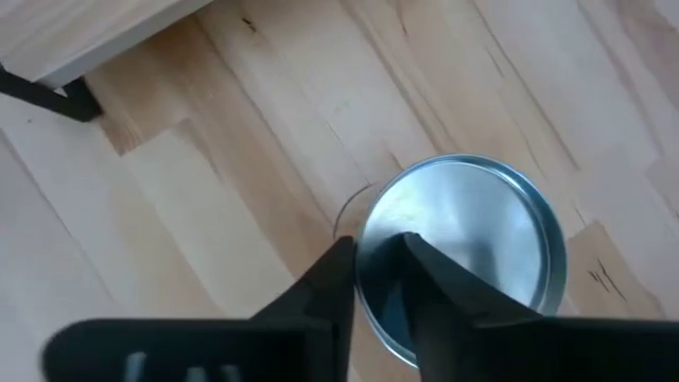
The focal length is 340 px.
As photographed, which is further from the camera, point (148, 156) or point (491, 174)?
point (148, 156)

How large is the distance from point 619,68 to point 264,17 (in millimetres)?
216

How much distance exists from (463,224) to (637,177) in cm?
18.1

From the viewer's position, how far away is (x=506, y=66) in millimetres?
204

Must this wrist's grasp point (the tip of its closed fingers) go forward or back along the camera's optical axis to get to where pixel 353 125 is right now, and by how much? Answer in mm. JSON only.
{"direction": "forward", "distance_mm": 87}

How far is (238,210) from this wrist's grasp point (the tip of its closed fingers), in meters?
0.11

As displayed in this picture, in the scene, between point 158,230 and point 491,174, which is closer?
point 491,174

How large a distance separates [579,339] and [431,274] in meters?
0.04

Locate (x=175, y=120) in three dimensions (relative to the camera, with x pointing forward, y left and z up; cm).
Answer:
(18.9, 9.2, 4.1)

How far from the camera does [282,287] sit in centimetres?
19.1

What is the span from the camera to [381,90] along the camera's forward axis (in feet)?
0.65

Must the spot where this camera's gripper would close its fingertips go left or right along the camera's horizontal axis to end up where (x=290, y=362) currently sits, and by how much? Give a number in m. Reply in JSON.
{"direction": "left", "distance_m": 0.016}

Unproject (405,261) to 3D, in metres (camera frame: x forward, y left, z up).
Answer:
(0.099, -0.018, -0.019)

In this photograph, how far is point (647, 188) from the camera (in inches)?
8.22

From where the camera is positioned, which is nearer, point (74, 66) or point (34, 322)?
point (74, 66)

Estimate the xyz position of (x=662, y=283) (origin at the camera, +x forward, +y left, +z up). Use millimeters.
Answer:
(208, -195, -55)

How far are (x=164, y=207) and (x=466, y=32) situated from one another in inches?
7.87

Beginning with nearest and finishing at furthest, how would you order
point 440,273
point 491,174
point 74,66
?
point 440,273 < point 491,174 < point 74,66

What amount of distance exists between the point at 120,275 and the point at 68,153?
0.236ft

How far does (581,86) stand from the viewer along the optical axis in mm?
207

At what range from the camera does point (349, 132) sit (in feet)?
0.64

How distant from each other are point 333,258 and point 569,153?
188 millimetres

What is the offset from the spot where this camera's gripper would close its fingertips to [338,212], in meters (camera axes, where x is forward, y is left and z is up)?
(0.085, 0.013, 0.008)

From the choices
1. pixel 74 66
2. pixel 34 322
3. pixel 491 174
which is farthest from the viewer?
pixel 34 322

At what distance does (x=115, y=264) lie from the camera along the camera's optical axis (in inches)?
7.28

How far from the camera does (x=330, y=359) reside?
0.06 metres

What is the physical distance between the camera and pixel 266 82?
0.19 meters
